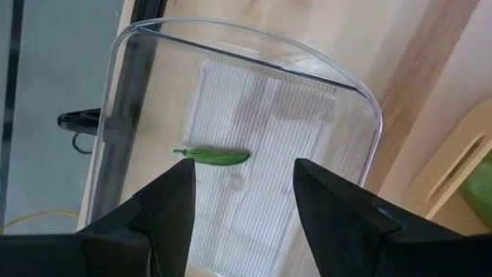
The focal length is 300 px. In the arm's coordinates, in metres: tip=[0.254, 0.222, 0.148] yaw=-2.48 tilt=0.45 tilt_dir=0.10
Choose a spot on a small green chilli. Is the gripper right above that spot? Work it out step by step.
Small green chilli: pixel (216, 157)
Where the gripper would land: (300, 124)
Gap right in the image ≈ -0.073 m
Gap up in the image ≈ -0.032 m
Image right, in the arm's axes = (cos(yaw), sin(yaw)) = (cos(-2.48), sin(-2.48)) = (-0.789, -0.614)
Image up, in the arm's axes = (-sin(yaw), cos(yaw)) = (0.614, -0.789)
Move = gap right × image right + gap up × image up = -0.073 × (-0.789, -0.614) + (-0.032) × (0.614, -0.789) = (0.038, 0.070) m
Target = tip + move = (0.254, 0.222) + (0.038, 0.070) = (0.292, 0.292) m
Distance to move = √(0.038² + 0.070²) = 0.080 m
Lined up (within 0.02 m)? 0.080 ≥ 0.02, so no
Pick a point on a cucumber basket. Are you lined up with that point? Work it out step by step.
Cucumber basket: pixel (227, 95)
Where the gripper would land: (300, 124)
Gap right in the image ≈ -0.064 m
Gap up in the image ≈ 0.024 m
Image right, in the arm's axes = (cos(yaw), sin(yaw)) = (cos(-2.48), sin(-2.48)) = (-0.789, -0.614)
Image up, in the arm's axes = (-sin(yaw), cos(yaw)) = (0.614, -0.789)
Move = gap right × image right + gap up × image up = -0.064 × (-0.789, -0.614) + 0.024 × (0.614, -0.789) = (0.065, 0.020) m
Target = tip + move = (0.254, 0.222) + (0.065, 0.020) = (0.319, 0.242) m
Distance to move = √(0.065² + 0.020²) = 0.068 m
Lined up (within 0.02 m)? 0.068 ≥ 0.02, so no
